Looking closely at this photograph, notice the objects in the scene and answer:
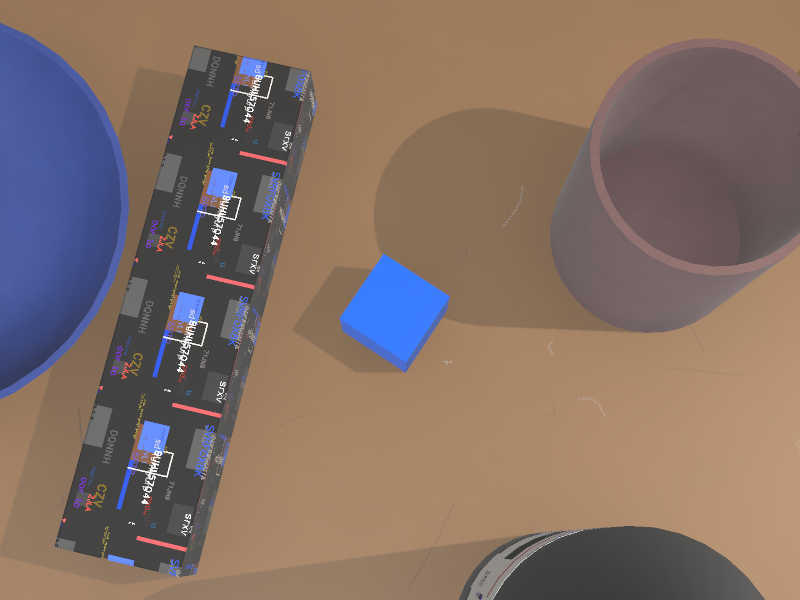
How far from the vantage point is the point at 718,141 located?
0.500m

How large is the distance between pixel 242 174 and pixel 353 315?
0.069m

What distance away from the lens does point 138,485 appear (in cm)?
47.0

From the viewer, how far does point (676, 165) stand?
20.88 inches

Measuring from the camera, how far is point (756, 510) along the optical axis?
50.8cm

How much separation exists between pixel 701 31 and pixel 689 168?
0.206 feet

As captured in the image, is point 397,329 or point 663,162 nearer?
point 397,329

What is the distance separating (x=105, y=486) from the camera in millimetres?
470

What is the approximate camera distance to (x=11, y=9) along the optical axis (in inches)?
21.56

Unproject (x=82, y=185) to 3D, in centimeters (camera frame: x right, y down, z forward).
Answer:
(-12.9, -4.6, 51.8)

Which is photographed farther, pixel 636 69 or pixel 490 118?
pixel 490 118

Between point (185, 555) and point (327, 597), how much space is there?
0.214ft

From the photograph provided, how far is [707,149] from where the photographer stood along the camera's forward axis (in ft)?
1.683

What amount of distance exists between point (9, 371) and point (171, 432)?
0.073 m

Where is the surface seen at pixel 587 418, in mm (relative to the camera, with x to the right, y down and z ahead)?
(76, 48, 515)

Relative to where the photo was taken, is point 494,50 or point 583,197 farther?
point 494,50

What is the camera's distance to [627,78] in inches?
16.61
